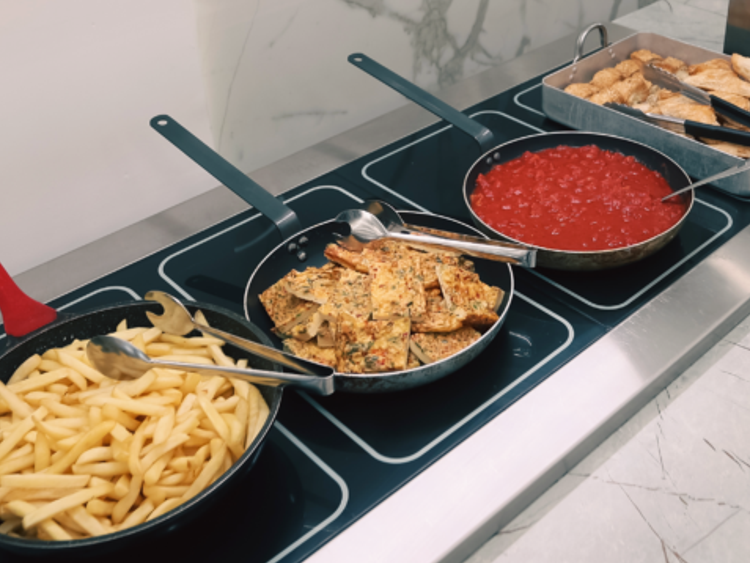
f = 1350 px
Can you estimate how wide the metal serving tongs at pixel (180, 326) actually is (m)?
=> 0.04
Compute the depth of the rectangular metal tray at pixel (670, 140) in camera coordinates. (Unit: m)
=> 1.61
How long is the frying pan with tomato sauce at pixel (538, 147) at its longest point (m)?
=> 0.44
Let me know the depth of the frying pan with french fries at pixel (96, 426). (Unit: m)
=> 1.21
